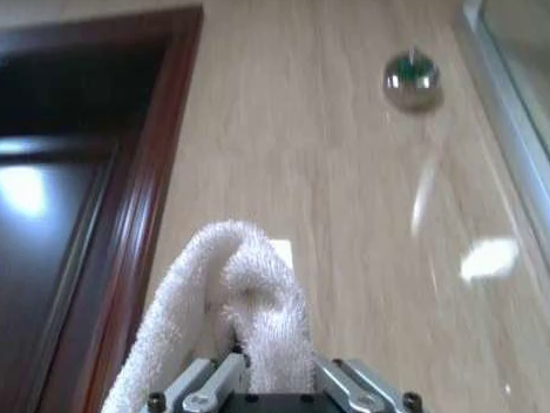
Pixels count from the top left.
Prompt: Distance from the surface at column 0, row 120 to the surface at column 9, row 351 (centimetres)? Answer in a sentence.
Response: A string stretched from the surface at column 9, row 351 to the surface at column 0, row 120 would measure 52.1 centimetres.

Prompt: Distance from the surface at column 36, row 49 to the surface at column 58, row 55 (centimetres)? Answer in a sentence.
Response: A string stretched from the surface at column 58, row 55 to the surface at column 36, row 49 would measure 5.0 centimetres.

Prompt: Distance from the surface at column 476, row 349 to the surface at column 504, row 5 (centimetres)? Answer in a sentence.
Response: A string stretched from the surface at column 504, row 5 to the surface at column 476, row 349 would measure 46.6 centimetres.

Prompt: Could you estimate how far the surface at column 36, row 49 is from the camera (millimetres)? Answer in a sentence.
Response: The z-distance from the camera to the surface at column 36, row 49 is 824 millimetres.

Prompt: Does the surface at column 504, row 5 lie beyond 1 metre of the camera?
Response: Nope.

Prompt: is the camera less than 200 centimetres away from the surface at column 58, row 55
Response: Yep.

